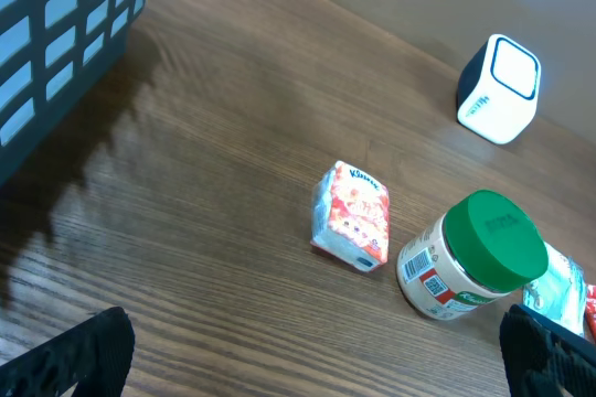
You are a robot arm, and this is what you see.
Right or left: which way to slide the gripper toward the basket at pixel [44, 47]?
Answer:
left
How far ahead of the fingertips is the basket, measured along the gripper's pointing direction? (in centimeters) Just the number.
Answer:
10.6
Based on the hand-eye camera, up or down to aim at the basket?
Answer:
up
